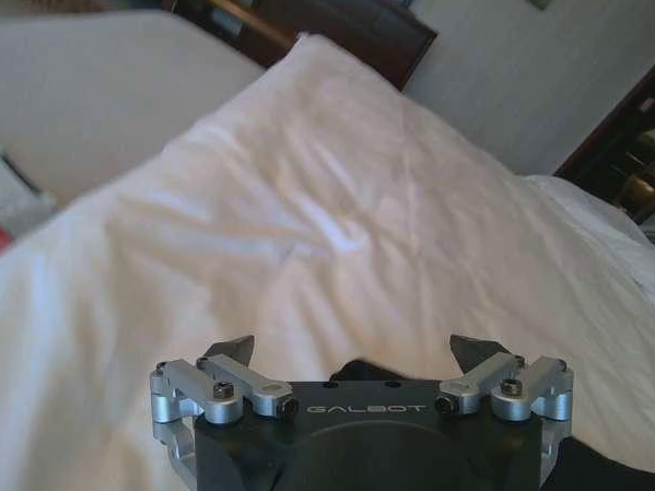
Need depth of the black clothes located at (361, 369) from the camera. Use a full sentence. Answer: Looking through the camera, the black clothes located at (361, 369) is about 29.7 centimetres away.
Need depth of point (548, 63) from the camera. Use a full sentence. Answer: Looking through the camera, point (548, 63) is about 326.6 centimetres away.
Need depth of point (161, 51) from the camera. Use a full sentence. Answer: Looking through the camera, point (161, 51) is about 112.1 centimetres away.
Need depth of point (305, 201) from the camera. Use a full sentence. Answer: Looking through the camera, point (305, 201) is about 47.3 centimetres away.
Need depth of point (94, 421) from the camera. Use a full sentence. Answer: Looking through the camera, point (94, 421) is about 20.2 centimetres away.
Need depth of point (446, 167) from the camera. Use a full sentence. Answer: Looking through the camera, point (446, 167) is about 97.5 centimetres away.
